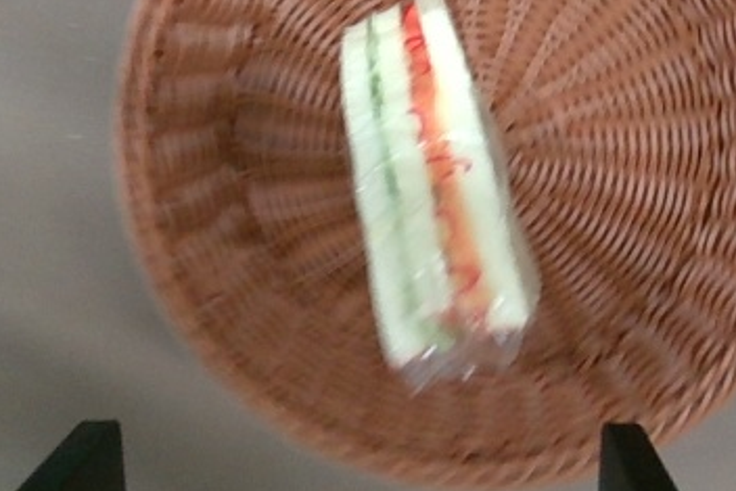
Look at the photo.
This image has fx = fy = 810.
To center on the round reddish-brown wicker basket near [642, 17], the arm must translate right.
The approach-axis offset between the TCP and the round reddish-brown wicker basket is 20.2 cm.
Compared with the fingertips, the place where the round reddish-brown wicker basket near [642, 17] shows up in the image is higher.
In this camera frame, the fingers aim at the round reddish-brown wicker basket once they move up.
